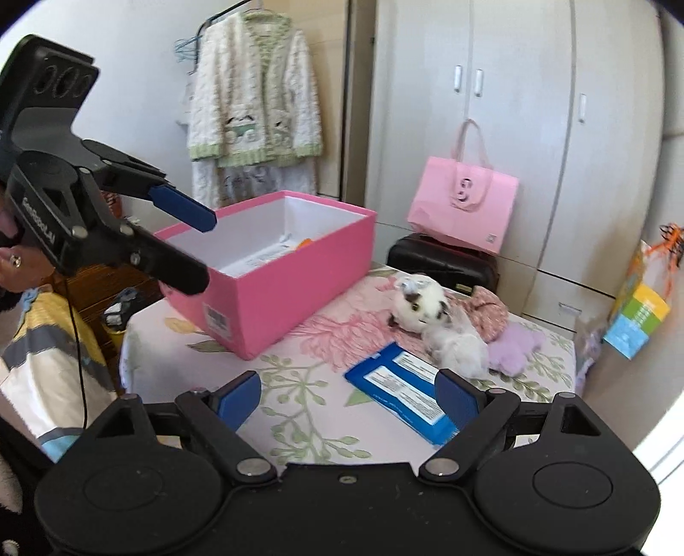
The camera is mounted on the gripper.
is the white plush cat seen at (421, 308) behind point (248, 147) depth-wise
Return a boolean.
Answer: False
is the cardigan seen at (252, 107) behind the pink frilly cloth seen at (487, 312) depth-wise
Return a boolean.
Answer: True
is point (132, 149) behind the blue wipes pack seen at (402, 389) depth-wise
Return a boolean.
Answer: True
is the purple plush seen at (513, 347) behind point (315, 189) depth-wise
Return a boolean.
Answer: False
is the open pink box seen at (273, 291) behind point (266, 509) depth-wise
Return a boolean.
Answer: True
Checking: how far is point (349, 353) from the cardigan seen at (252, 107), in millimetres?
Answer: 1030
